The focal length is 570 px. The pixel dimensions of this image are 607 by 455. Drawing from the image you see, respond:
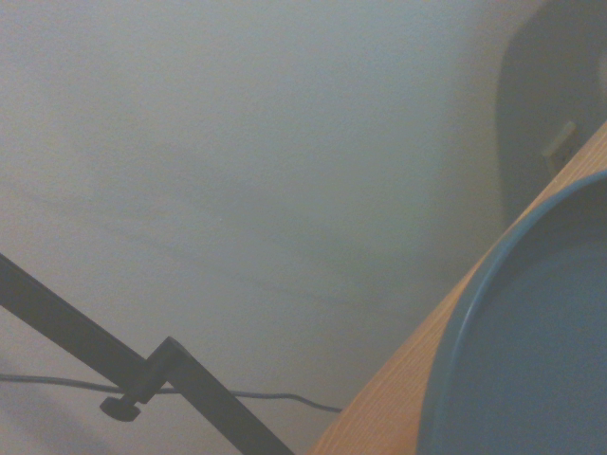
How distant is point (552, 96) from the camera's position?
2.674 feet

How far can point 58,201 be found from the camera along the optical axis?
0.530 m

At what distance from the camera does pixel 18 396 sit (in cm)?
56.9

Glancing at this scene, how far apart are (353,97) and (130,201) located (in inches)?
10.63

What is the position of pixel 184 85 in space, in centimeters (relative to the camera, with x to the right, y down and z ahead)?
(-11.1, -14.2, 54.8)

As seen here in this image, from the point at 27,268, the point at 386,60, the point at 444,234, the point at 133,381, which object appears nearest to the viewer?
the point at 133,381

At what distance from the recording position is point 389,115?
2.232ft

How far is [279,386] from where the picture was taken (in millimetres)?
749

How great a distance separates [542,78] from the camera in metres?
0.789

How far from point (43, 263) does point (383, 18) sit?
433 mm

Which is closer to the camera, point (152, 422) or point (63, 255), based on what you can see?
point (63, 255)

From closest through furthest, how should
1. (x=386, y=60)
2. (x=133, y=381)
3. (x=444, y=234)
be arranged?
(x=133, y=381) < (x=386, y=60) < (x=444, y=234)

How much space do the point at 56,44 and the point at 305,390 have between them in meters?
0.517

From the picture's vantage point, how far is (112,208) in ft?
1.826

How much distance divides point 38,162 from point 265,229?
244 mm

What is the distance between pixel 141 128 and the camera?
543 mm

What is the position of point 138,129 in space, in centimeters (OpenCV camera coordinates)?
(-15.2, -9.9, 54.2)

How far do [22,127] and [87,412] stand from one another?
0.304m

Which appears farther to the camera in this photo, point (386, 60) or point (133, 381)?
point (386, 60)

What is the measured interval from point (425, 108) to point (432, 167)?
8.1 cm

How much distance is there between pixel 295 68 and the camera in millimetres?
600

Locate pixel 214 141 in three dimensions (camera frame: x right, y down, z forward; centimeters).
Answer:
(-8.7, -9.4, 58.4)

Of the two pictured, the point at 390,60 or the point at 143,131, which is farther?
the point at 390,60
